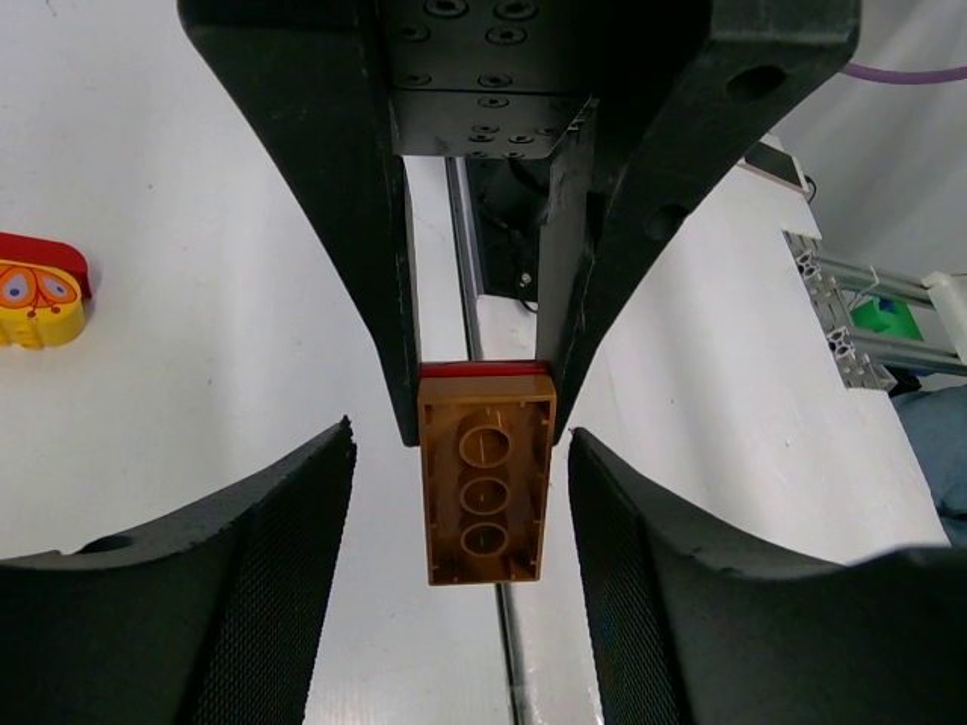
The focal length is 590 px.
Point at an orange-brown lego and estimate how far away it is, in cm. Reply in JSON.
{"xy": [485, 426], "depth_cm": 13.9}
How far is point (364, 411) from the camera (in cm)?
43.6
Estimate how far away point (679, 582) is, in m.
0.07
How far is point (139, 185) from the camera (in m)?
0.43
